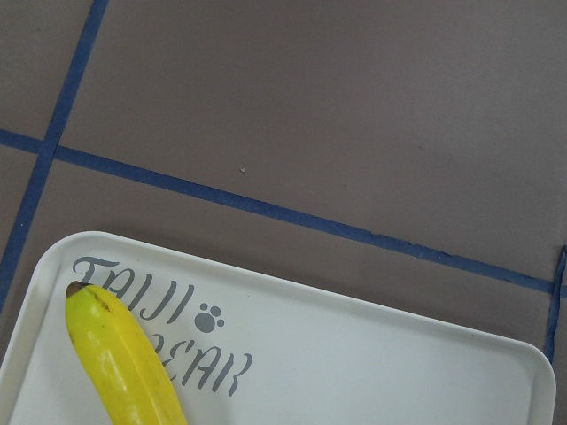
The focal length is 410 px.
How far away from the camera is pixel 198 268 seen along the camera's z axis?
11.06 inches

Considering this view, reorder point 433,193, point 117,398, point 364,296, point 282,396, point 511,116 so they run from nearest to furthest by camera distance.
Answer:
point 117,398, point 282,396, point 364,296, point 433,193, point 511,116

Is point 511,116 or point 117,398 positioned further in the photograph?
point 511,116

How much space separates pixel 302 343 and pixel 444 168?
17.7 centimetres

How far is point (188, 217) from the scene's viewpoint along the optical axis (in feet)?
0.943

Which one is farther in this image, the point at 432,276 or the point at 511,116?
the point at 511,116

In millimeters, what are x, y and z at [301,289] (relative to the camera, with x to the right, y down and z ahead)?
(12, 52, 289)

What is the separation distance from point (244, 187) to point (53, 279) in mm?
138

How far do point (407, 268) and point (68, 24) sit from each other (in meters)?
0.302

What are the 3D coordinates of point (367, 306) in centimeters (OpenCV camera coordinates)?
(6.0, 6.7, 29.8)

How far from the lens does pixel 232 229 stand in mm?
292

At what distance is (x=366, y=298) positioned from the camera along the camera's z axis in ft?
1.003

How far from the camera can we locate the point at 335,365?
0.962ft

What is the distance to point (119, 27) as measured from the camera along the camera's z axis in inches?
11.55

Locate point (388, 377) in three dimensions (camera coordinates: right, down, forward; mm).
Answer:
(76, 118, 300)

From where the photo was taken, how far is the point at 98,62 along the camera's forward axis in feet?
0.944

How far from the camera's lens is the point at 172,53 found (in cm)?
29.9

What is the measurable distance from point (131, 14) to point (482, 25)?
0.287 meters

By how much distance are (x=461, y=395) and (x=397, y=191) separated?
0.527ft

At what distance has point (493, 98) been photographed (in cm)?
34.7

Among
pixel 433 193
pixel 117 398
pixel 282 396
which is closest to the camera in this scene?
pixel 117 398

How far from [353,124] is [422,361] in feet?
0.611

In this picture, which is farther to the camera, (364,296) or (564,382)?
(564,382)
